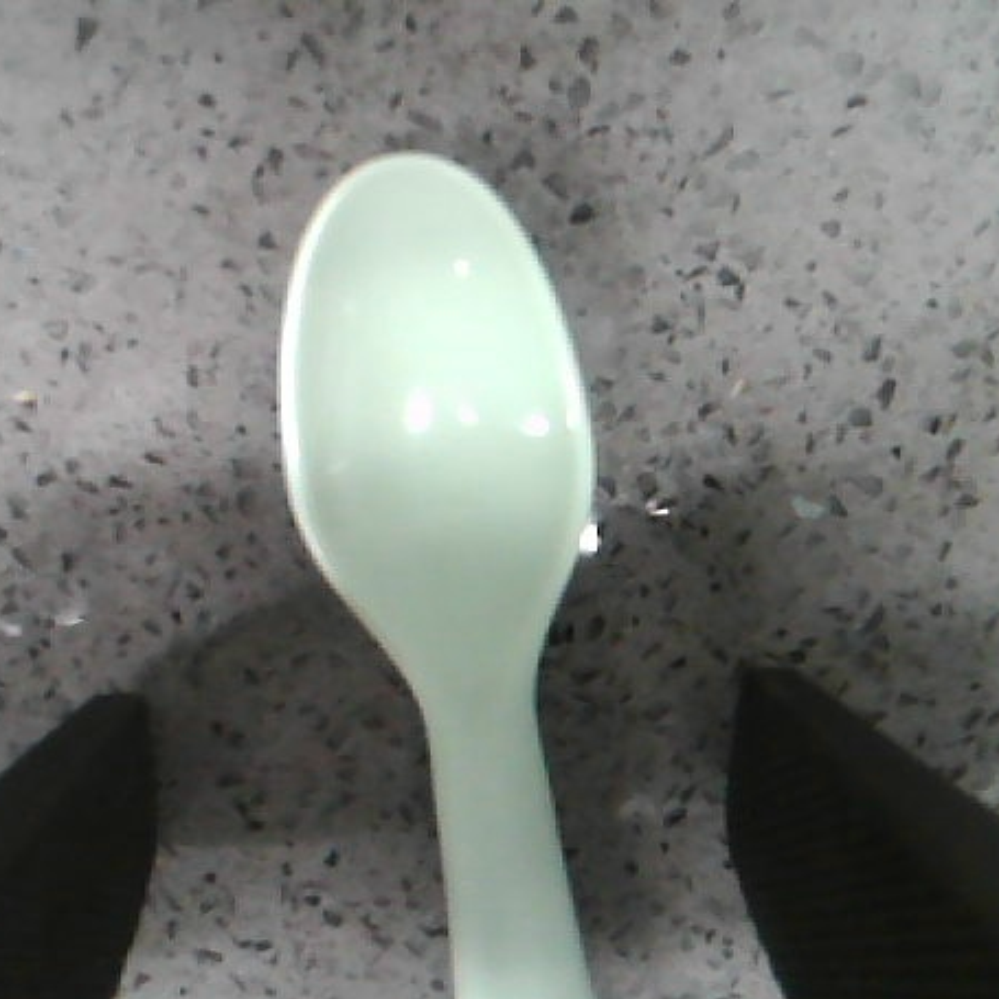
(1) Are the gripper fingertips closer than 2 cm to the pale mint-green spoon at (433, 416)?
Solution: no
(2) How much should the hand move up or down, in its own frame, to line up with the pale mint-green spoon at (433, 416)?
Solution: 3.7 cm up
